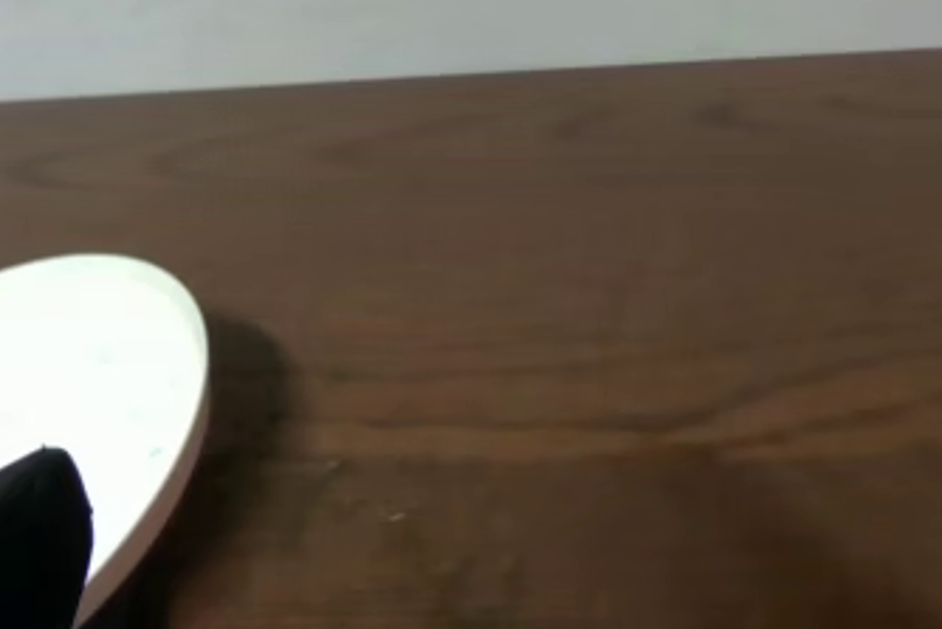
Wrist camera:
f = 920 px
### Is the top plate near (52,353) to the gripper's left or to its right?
Confirmed: left.

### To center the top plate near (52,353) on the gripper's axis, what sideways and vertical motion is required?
It's 17.9 cm left and 12.8 cm down.

